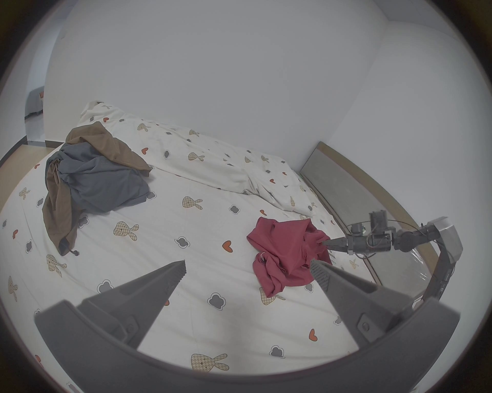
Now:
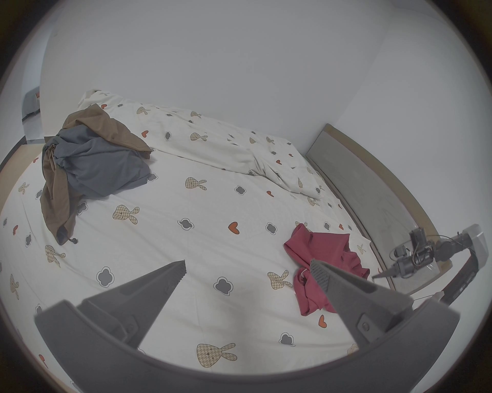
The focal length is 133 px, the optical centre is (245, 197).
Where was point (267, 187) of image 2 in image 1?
[261, 206]
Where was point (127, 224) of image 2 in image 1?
[127, 240]
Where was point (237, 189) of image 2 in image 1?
[232, 208]
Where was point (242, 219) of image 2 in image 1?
[235, 237]
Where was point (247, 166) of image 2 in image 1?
[241, 186]
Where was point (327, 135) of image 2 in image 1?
[320, 153]
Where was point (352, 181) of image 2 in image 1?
[344, 197]
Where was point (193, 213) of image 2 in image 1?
[189, 231]
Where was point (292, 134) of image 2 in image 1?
[286, 152]
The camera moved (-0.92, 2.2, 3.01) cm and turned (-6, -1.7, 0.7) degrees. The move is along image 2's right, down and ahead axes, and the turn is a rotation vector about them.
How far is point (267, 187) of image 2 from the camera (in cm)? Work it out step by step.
Match in image 1: (261, 206)
Lens distortion: small
Without the rotation = (261, 206) rotated by (6, 1.7, -0.7) degrees = (265, 192)
Shift in y = 192 - 187 = 5 px, too small to triangulate
Depth by eye ~ 63.0 cm
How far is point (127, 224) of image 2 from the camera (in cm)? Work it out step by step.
Match in image 1: (127, 240)
Lens distortion: too large to triangulate
Depth by eye ~ 27.5 cm
